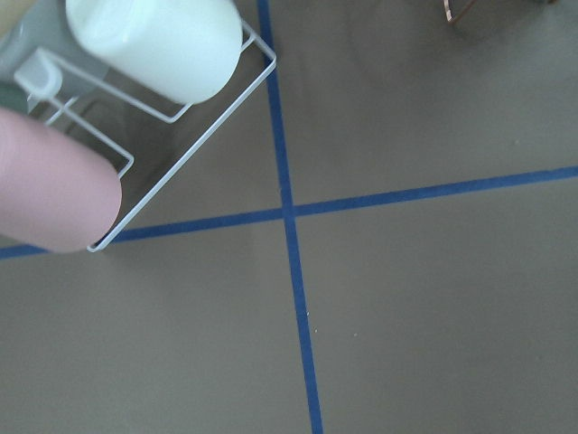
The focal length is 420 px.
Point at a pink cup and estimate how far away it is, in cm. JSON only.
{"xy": [60, 192], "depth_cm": 25.8}
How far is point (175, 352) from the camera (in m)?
0.37
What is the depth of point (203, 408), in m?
0.37
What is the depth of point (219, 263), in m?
0.37
